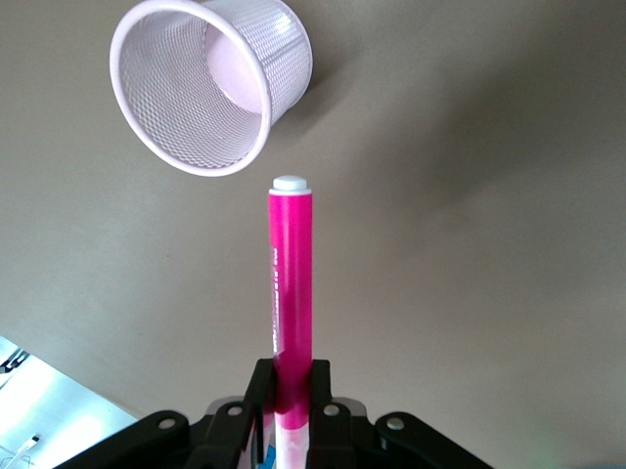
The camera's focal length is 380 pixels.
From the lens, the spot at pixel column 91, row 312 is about 52.4 cm away.
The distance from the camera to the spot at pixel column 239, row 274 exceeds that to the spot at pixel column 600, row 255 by 11.3 cm.
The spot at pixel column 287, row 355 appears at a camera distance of 13.7 cm.
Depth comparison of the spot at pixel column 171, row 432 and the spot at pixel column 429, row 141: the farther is the spot at pixel column 429, row 141.
